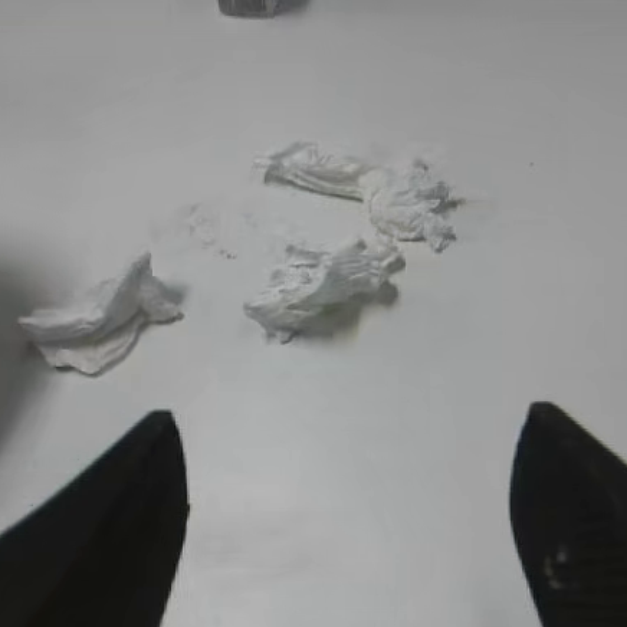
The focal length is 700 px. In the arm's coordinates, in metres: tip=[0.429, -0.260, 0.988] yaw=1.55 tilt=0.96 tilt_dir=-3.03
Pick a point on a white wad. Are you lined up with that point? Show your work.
White wad: pixel (85, 337)
Where the gripper would land if it went straight down: (436, 612)
Gap right in the image ~ -0.164 m
Gap up in the image ~ 0.133 m
Image right, in the arm's axes = (cos(yaw), sin(yaw)) = (cos(1.55), sin(1.55)) = (0.021, 1.000)
Image up, in the arm's axes = (-sin(yaw), cos(yaw)) = (-1.000, 0.021)
Move = gap right * image right + gap up * image up = -0.164 * (0.021, 1.000) + 0.133 * (-1.000, 0.021) = (-0.136, -0.161) m
Goal = tip + move = (0.429, -0.260) + (-0.136, -0.161) = (0.293, -0.421) m
Distance to move = sqrt((-0.136)**2 + (-0.161)**2) = 0.211 m
Lined up (within 0.02 m)? 0.211 >= 0.02, so no
